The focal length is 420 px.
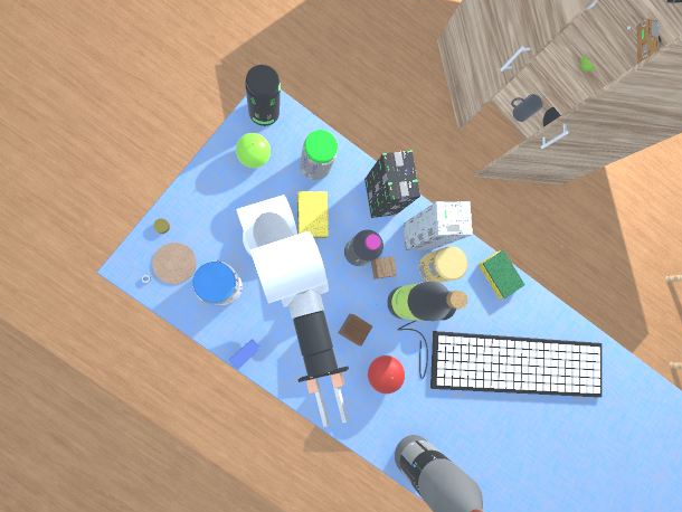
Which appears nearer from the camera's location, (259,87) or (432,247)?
(259,87)

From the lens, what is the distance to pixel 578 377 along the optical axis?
1014 millimetres

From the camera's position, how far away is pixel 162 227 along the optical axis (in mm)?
901

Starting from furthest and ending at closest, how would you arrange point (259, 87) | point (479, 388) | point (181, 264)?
point (479, 388), point (181, 264), point (259, 87)

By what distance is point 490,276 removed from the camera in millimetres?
998

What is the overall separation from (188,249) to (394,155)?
1.580 ft

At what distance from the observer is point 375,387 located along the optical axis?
89.2cm

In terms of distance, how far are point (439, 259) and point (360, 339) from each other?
240 mm

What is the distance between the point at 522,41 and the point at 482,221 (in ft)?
2.298

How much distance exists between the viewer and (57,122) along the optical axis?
1565mm

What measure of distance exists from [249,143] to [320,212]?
0.211 metres

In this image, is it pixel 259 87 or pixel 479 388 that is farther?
pixel 479 388

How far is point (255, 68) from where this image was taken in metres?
0.844

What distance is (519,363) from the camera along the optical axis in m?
0.990

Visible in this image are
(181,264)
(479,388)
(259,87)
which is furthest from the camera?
(479,388)

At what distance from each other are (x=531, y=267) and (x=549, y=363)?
886 millimetres

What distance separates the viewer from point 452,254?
0.898 m

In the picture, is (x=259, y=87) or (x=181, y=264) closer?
(x=259, y=87)

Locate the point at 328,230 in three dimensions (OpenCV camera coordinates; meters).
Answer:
(-0.029, -0.056, 0.942)

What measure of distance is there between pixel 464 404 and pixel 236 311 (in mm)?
564

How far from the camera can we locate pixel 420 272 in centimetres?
98.3

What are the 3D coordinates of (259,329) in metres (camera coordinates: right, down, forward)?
(-0.178, 0.161, 0.921)

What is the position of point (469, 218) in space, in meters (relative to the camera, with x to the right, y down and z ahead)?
(0.247, -0.072, 0.813)
